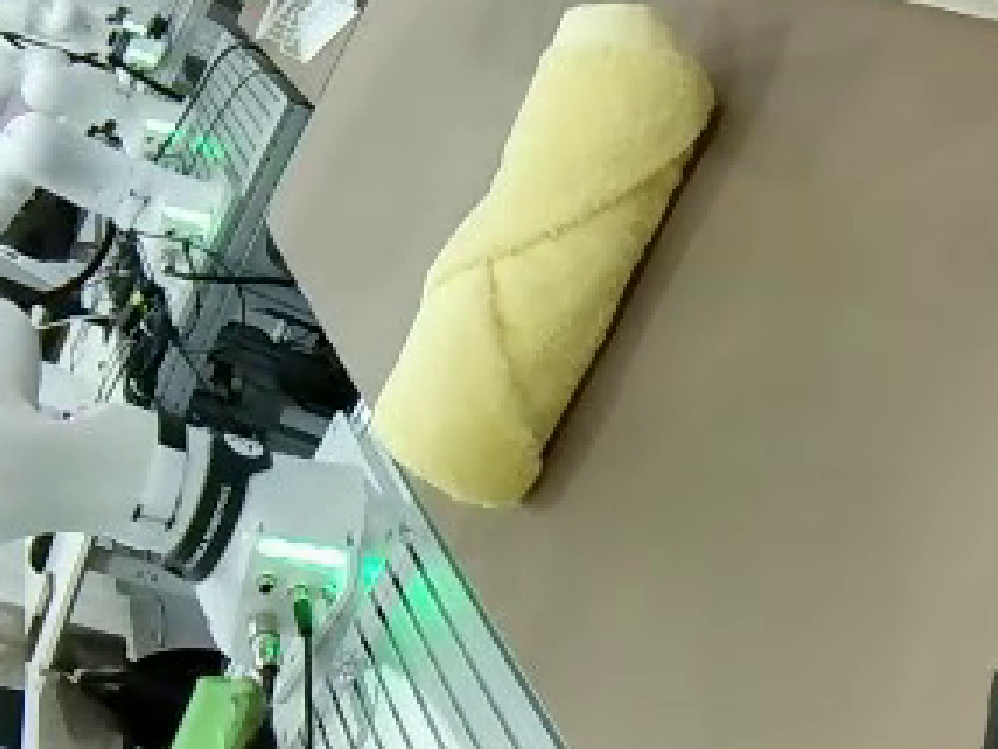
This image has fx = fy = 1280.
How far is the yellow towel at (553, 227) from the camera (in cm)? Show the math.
Real size ~ 21.7 cm
Opposite edges: (431, 480), (656, 18)
Size in the image = sqrt((656 - 431)**2 + (480 - 18)**2) = 514 px
Distance from the camera = focal length * real size / size in the image = 1280 * 21.7 / 514 = 54.0 cm
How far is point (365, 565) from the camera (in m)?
1.025
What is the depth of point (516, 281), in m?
0.530
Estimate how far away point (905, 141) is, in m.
0.445
